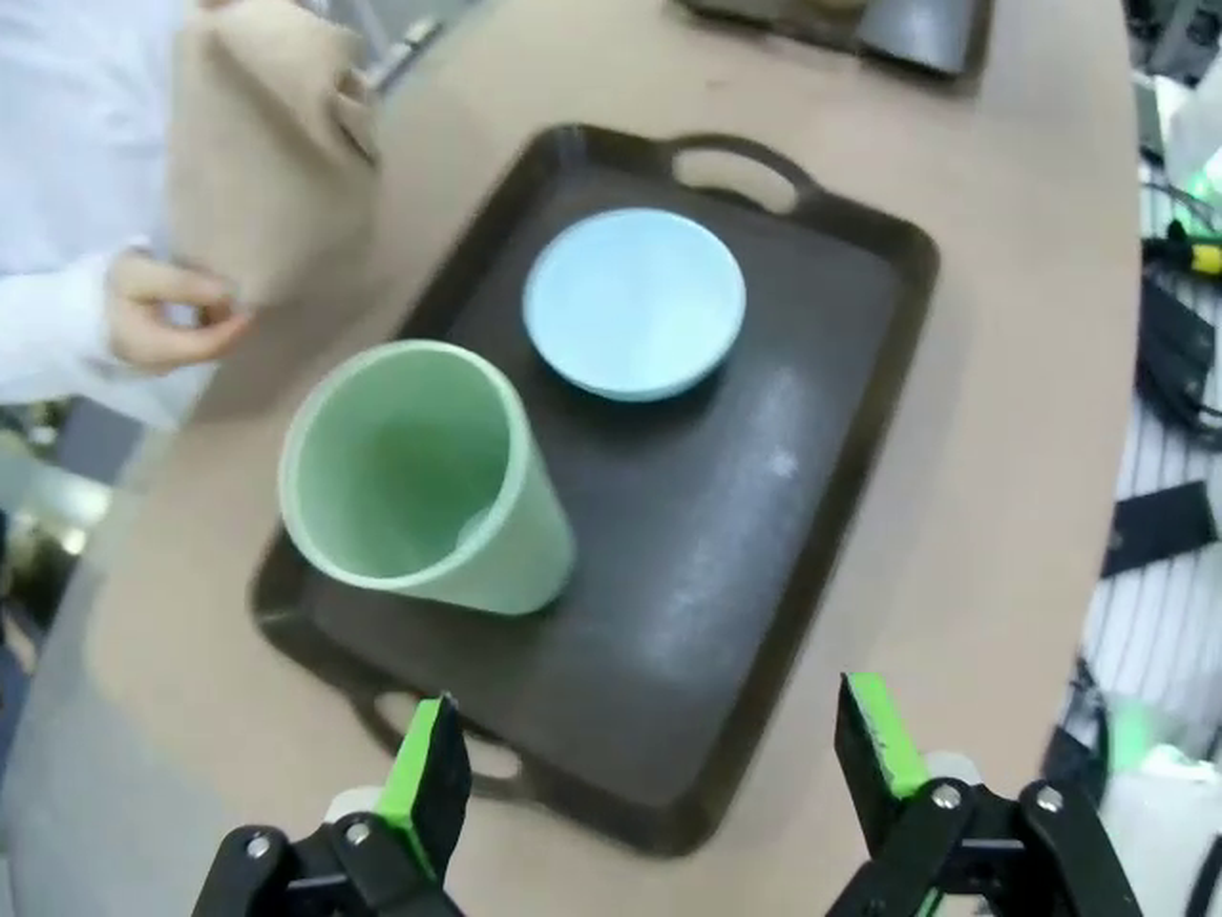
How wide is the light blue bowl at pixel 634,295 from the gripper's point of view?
~0.116 m
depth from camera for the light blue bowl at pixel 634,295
~0.357 m
